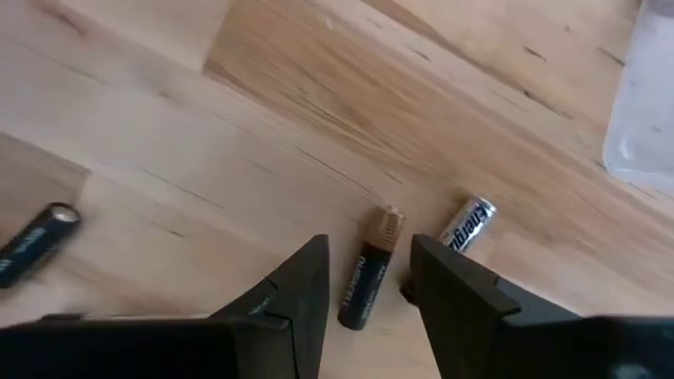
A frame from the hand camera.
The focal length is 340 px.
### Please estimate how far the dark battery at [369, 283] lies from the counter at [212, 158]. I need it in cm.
Approx. 6.8 cm

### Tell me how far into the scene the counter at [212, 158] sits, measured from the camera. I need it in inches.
Approx. 4.5 in

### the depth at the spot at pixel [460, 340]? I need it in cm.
Approx. 7.3 cm

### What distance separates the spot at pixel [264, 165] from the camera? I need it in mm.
Approx. 115 mm

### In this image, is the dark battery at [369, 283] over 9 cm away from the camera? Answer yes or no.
Yes

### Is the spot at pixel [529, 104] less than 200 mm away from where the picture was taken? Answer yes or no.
Yes

